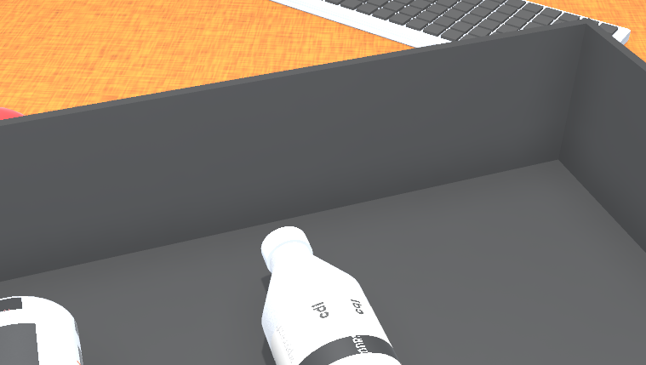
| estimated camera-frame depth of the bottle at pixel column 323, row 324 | 44.3cm |
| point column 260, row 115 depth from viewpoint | 54.6cm |
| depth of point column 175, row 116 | 52.6cm |
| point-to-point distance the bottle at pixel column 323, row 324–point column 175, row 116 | 16.9cm |
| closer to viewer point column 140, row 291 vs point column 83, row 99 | point column 140, row 291 |
